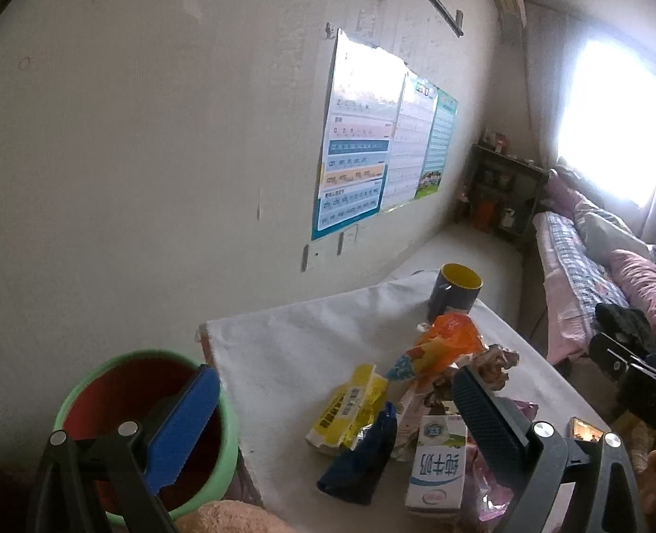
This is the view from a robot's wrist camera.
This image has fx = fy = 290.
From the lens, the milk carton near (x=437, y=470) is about 8.0 in away.
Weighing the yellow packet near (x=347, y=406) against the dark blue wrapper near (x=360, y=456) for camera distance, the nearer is the dark blue wrapper.
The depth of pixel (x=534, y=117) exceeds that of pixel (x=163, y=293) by 52.0 in.
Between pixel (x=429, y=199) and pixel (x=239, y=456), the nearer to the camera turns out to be pixel (x=239, y=456).
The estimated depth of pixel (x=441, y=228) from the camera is 82.5 in.
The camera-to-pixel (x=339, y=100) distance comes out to 25.5 in.
